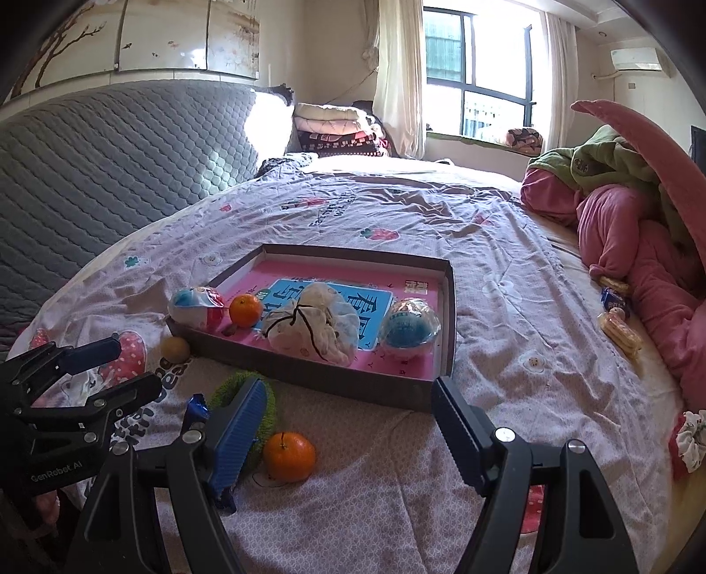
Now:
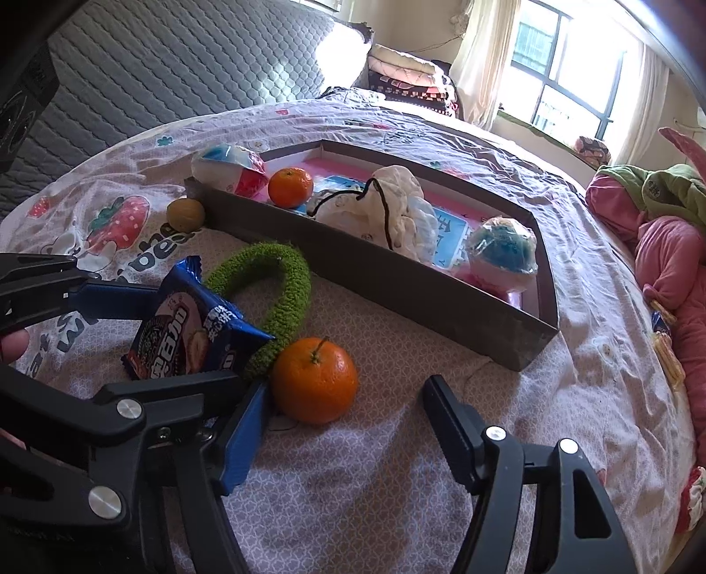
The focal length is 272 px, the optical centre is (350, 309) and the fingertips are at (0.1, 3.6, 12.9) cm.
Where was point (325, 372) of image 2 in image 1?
[293, 451]
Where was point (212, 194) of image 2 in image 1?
[190, 333]
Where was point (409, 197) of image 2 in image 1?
[330, 307]
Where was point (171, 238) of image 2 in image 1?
[171, 371]
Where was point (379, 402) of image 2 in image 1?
[333, 457]
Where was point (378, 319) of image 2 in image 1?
[324, 405]
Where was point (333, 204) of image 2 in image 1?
[276, 330]
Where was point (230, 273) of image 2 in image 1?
[223, 397]
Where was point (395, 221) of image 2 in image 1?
[318, 337]
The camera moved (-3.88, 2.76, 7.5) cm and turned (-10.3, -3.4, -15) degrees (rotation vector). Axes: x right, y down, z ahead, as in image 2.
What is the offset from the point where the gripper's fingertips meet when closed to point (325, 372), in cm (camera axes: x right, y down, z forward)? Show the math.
In image 1: (293, 451)
Lens distortion: too large to triangulate
Depth ≈ 10.4 cm
Right of the camera = (x − centre x) × depth ÷ focal length = (325 − 350) × 10.4 ÷ 272 = -1.0 cm
Down from the camera = (y − centre y) × depth ÷ focal length = (372 − 309) × 10.4 ÷ 272 = 2.4 cm
Offset = (right, down, depth) − fingertips = (-1.0, 2.4, 10.4) − (0.1, 3.6, 12.9) = (-1.1, -1.2, -2.5) cm
Between the fingers? maybe
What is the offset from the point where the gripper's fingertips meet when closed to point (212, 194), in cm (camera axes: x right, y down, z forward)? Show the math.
In image 1: (190, 333)
Lens distortion: too large to triangulate
Depth ≈ 17.6 cm
Right of the camera ≈ -10.6 cm
Down from the camera ≈ -8.8 cm
Offset = (right, down, depth) − fingertips = (-10.6, -8.8, 17.6) − (0.1, 3.6, 12.9) = (-10.7, -12.4, 4.7) cm
Between the fingers? no
